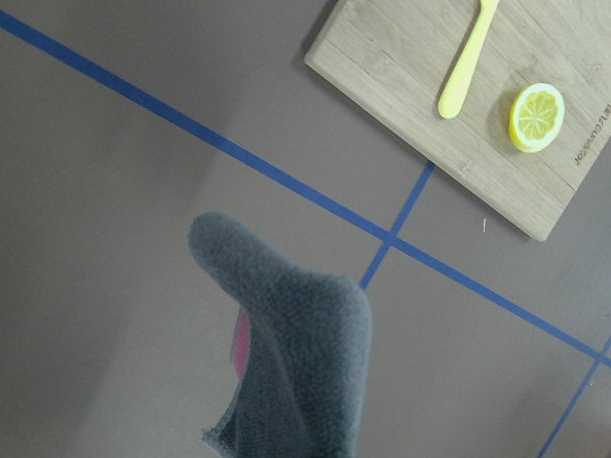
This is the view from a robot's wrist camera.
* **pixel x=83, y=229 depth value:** 353 millimeters.
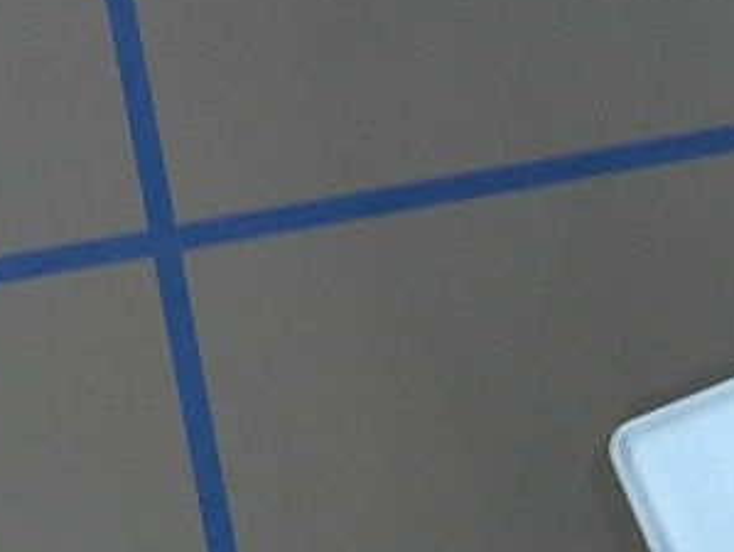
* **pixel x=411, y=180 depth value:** 407 millimeters.
